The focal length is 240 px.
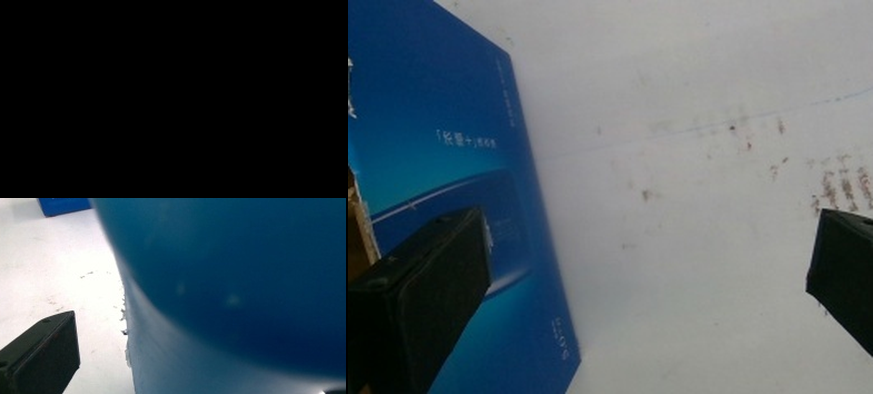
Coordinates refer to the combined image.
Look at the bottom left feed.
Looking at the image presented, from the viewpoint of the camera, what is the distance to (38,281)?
0.837 feet

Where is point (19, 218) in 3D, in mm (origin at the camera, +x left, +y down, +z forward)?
(244, -123, 379)

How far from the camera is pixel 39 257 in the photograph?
0.959 feet

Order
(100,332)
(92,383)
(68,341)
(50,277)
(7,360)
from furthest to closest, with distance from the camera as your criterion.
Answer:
(50,277) → (100,332) → (92,383) → (68,341) → (7,360)

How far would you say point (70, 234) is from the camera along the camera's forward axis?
0.338 m

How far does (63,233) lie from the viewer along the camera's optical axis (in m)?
0.341

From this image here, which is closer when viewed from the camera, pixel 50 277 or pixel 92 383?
pixel 92 383

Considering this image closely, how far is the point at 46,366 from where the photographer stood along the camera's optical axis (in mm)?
70

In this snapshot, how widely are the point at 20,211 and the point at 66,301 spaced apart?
272 millimetres

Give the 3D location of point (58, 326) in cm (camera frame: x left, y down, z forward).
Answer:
(3.8, 1.0, 7.9)

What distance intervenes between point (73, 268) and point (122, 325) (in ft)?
0.365

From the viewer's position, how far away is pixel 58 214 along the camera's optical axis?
1.264 feet

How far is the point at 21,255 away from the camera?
0.296 m

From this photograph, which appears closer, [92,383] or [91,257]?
[92,383]

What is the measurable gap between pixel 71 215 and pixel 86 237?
87 millimetres

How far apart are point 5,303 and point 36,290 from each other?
0.030m

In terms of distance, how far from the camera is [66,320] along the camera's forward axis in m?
0.084
